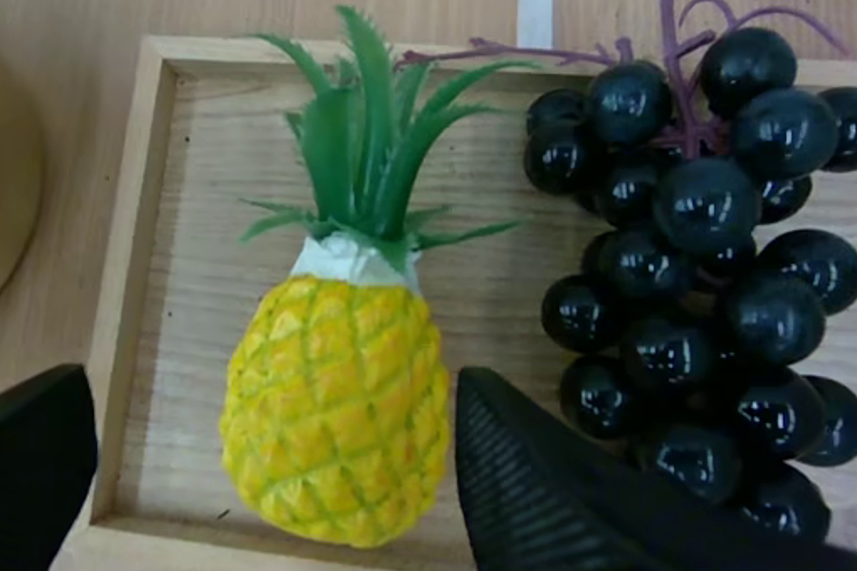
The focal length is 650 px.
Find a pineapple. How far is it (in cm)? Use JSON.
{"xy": [333, 425], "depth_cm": 14.1}
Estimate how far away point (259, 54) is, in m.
0.208
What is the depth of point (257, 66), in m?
0.210
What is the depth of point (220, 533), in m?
0.188
